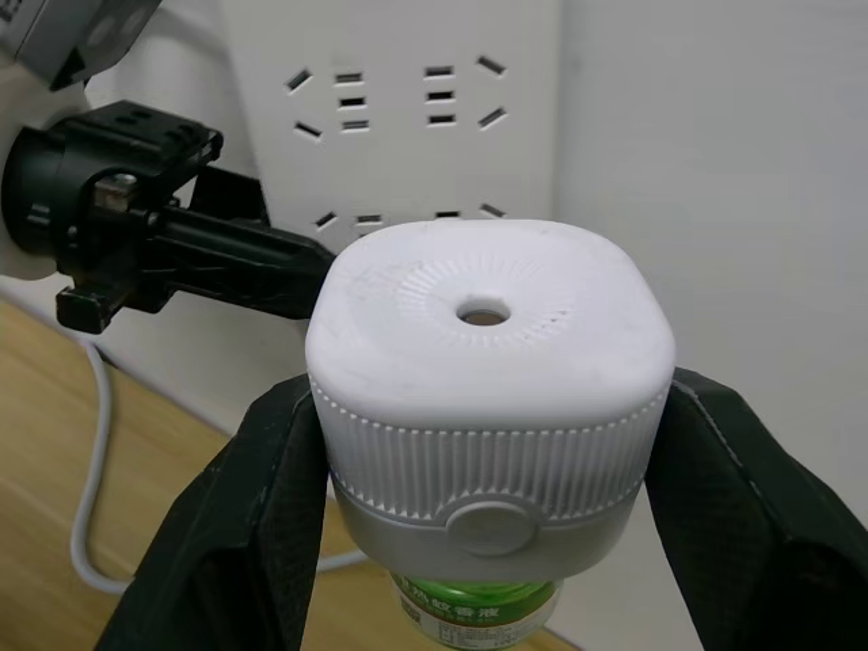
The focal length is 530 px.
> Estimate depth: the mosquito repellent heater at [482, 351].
The mosquito repellent heater at [482, 351] sits about 0.076 m away.
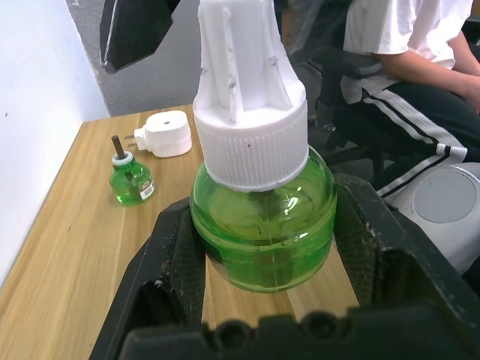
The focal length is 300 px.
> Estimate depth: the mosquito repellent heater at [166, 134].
The mosquito repellent heater at [166, 134] sits about 0.376 m away.
